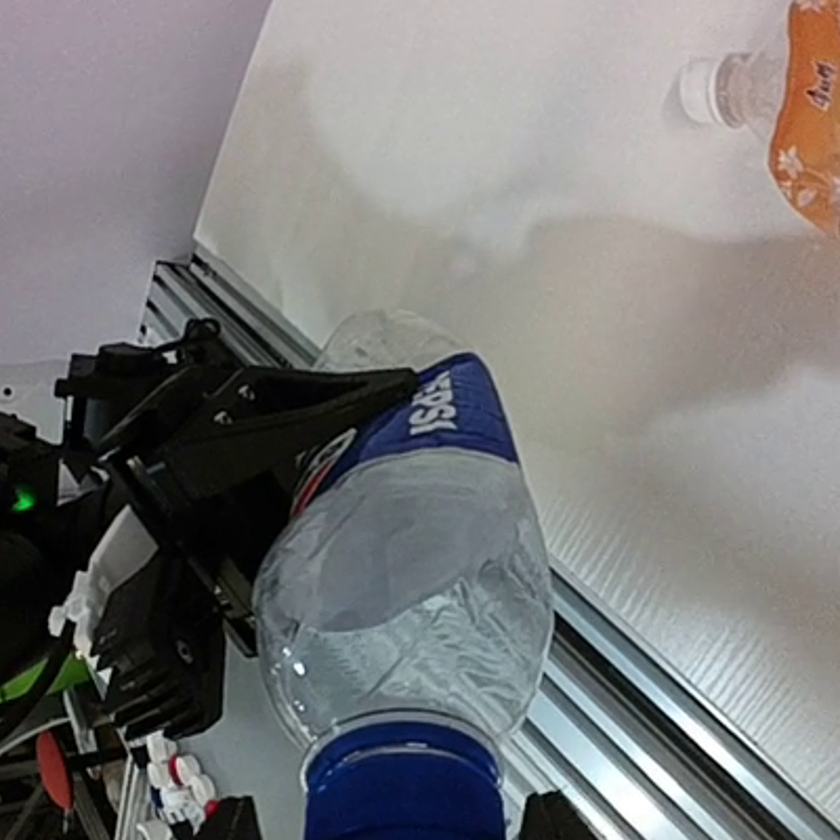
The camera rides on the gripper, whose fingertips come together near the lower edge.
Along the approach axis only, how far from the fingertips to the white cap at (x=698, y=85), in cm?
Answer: 23.1 cm
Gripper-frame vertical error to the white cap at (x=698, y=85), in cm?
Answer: 12.5 cm up
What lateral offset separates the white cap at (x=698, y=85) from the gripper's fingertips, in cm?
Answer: 13.2 cm right
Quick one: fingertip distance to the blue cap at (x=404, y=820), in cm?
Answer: 1.0 cm
